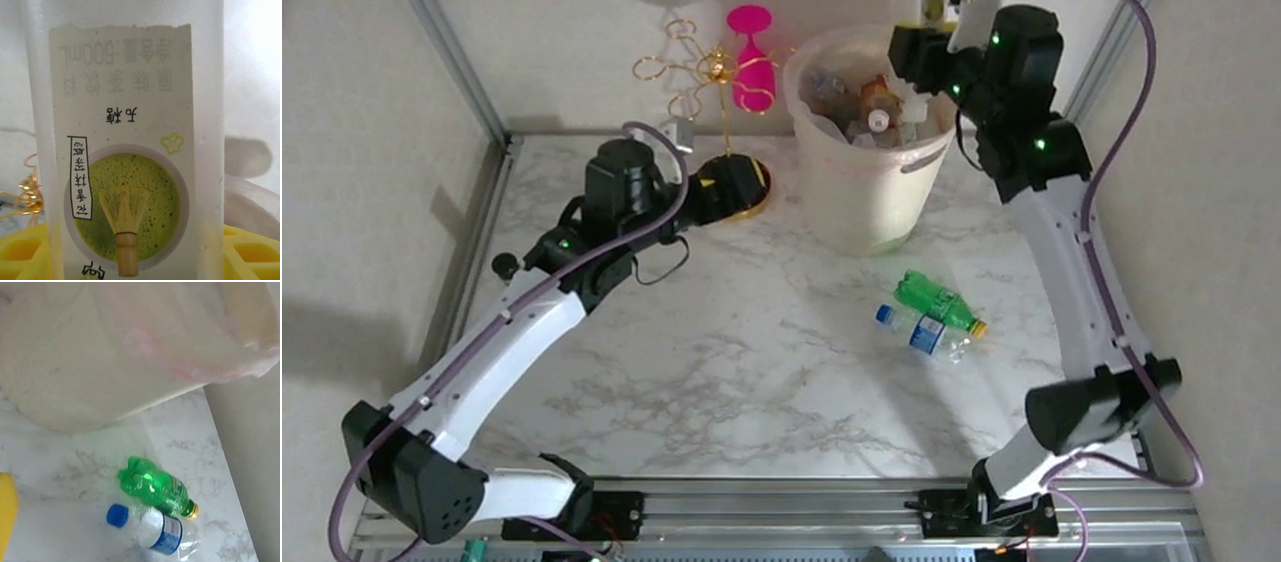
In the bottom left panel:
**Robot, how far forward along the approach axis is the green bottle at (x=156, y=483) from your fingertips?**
approx. 27.1 centimetres

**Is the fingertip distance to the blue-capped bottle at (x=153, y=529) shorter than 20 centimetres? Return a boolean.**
false

